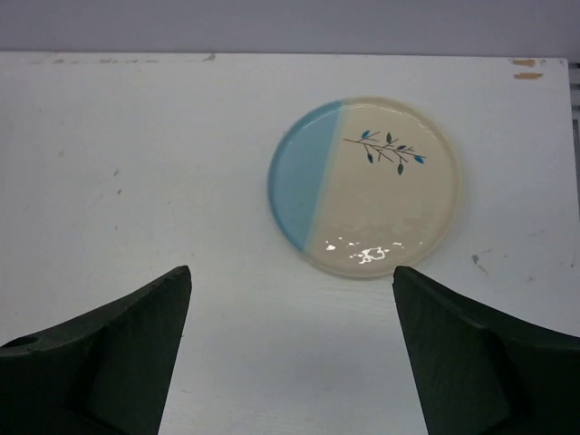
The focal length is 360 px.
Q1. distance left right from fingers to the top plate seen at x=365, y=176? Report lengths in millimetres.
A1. The side-to-side move that centers the gripper on the top plate seen at x=365, y=176 is 85 millimetres right.

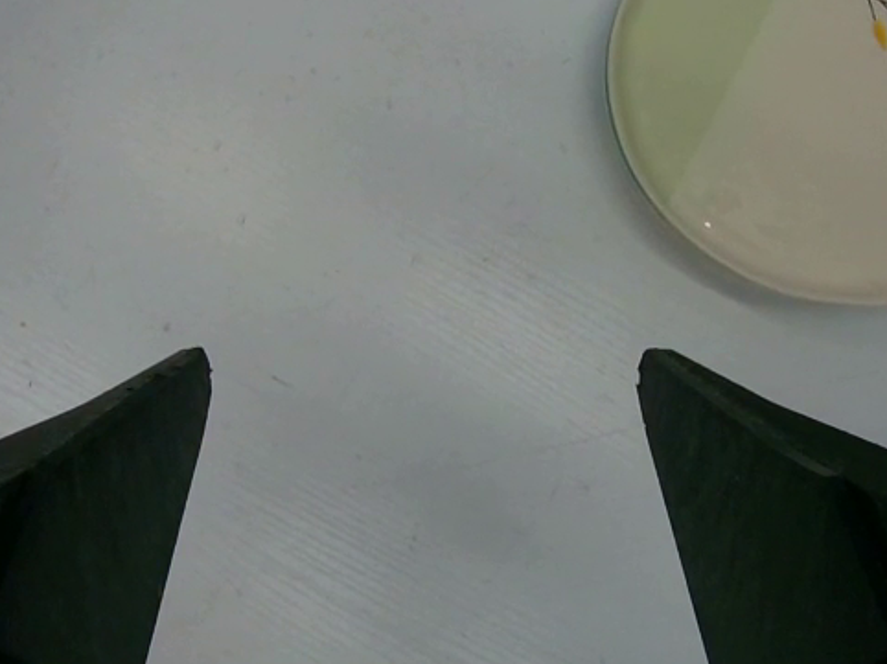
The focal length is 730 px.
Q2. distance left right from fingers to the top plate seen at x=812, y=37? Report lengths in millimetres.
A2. The side-to-side move that centers the gripper on the top plate seen at x=812, y=37 is 196 millimetres right.

